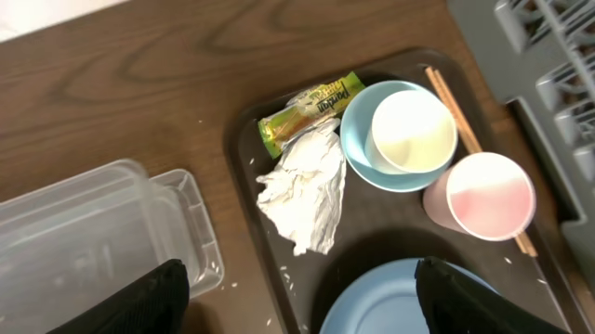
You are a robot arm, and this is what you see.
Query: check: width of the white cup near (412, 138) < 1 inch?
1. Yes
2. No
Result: 2.
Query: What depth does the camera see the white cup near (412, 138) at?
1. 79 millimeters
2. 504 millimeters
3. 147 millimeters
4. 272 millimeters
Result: 4.
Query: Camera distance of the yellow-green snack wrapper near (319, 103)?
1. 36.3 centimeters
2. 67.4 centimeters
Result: 1.
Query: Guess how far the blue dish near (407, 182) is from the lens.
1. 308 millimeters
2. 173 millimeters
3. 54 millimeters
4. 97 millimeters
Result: 1.
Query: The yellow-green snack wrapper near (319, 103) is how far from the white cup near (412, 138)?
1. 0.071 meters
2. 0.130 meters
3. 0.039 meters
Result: 2.
